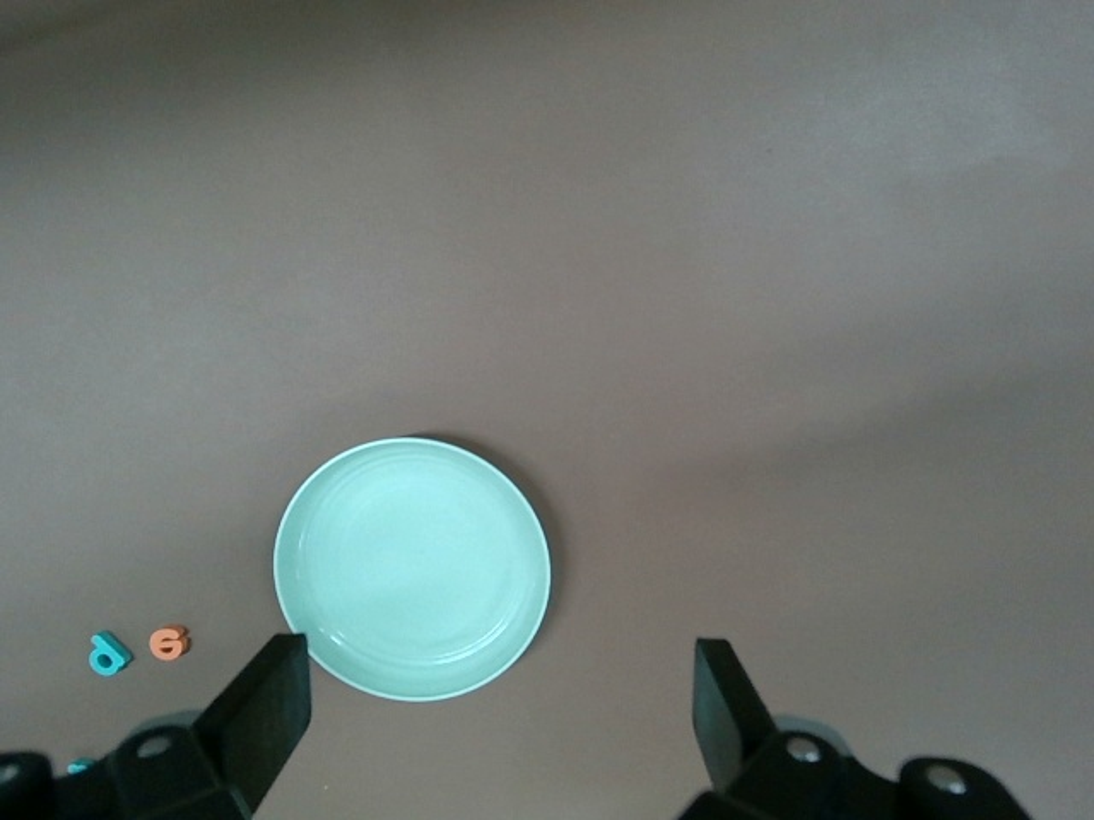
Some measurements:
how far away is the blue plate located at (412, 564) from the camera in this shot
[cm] roughly 49.5 centimeters
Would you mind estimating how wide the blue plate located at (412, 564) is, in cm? roughly 19.9 centimeters
